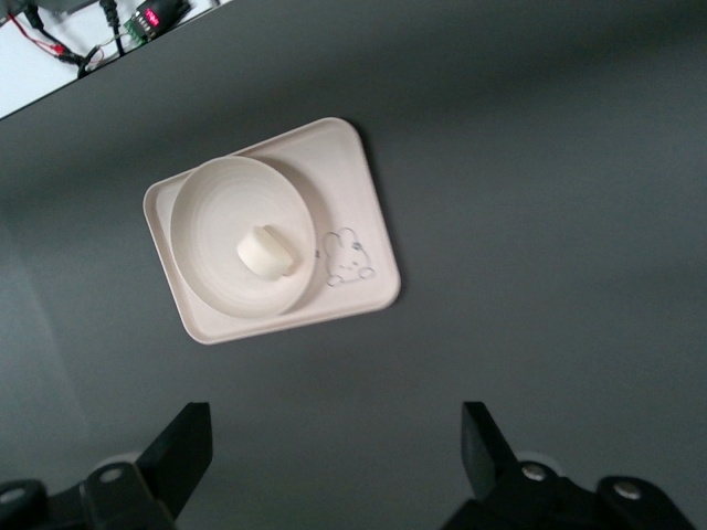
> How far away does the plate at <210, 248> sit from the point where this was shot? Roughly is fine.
~538 mm
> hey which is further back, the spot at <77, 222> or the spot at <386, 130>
the spot at <77, 222>
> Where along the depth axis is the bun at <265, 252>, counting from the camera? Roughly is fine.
~488 mm
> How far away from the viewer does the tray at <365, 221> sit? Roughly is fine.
~476 mm
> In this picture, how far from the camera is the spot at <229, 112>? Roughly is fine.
~495 mm
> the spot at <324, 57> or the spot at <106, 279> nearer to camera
the spot at <324, 57>
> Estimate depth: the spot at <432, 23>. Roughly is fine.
~418 mm
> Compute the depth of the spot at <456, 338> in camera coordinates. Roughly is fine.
~478 mm
